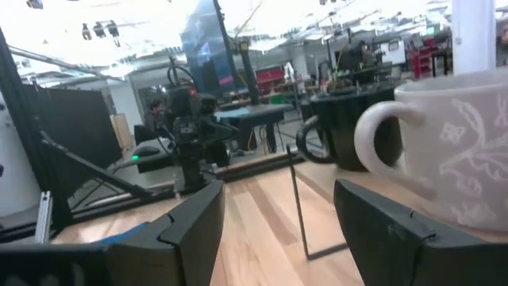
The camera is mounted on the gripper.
Question: What planar nudge makes the fingers point straight at the pale grey-white mug at pixel (450, 108)?
1) right: 10.3 centimeters, then up: 2.4 centimeters
2) right: 10.3 centimeters, then down: 2.4 centimeters
3) left: 10.3 centimeters, then up: 2.4 centimeters
4) left: 10.3 centimeters, then down: 2.4 centimeters
Answer: 1)

Question: What planar nudge makes the fingers point straight at the handle at pixel (386, 110)?
1) left: 7.3 centimeters, then up: 1.9 centimeters
2) right: 7.3 centimeters, then up: 1.9 centimeters
Answer: 2)

Question: Tool tip moves 3 centimeters along its heading. Still short of the handle at pixel (386, 110) afterwards?
1) No
2) Yes
Answer: 2)

Question: The black mug at pixel (337, 110) — how far ahead of the fingertips along the approach axis?
1) 17.0 centimeters
2) 34.9 centimeters
Answer: 1)

Question: Which side would I find the black mug at pixel (337, 110) on relative to my fingers, left or right?
1) right
2) left
Answer: 1)

